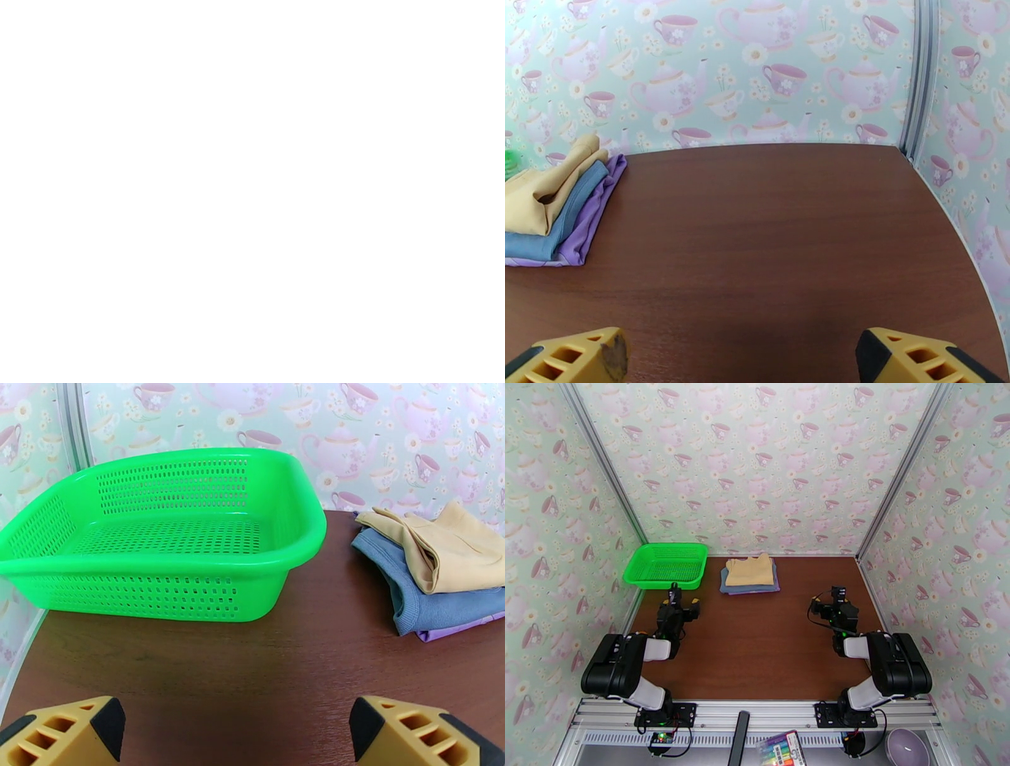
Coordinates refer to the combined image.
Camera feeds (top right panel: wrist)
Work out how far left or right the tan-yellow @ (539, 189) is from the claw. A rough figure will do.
Left: 22 centimetres
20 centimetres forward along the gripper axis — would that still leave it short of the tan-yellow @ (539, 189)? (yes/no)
No
